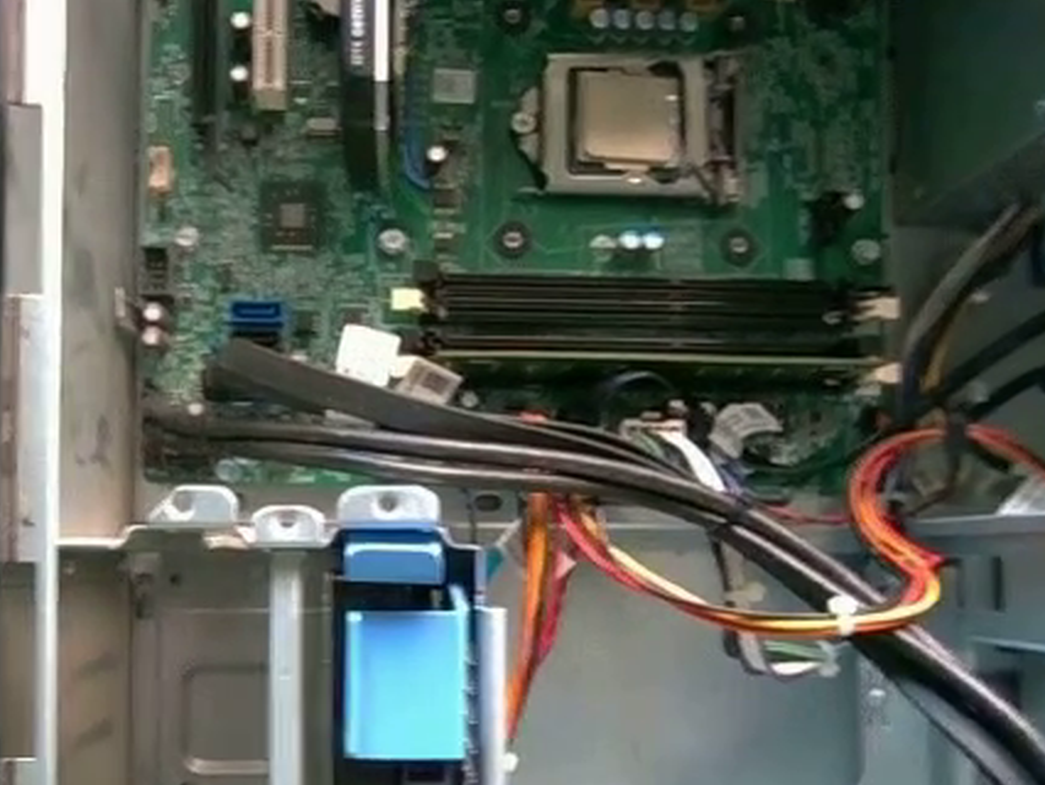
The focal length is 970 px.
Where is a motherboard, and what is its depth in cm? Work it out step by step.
Position in the image: (516, 172)
Edges: (143, 198), (881, 198)
Size in the image = 881 − 143 = 738 px
Real size ≈ 24.4 cm
Depth = focal length × real size ÷ size in the image = 970 × 24.4 ÷ 738 = 32.1 cm
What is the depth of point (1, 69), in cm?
15.5
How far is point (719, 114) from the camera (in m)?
0.317
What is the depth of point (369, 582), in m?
0.171
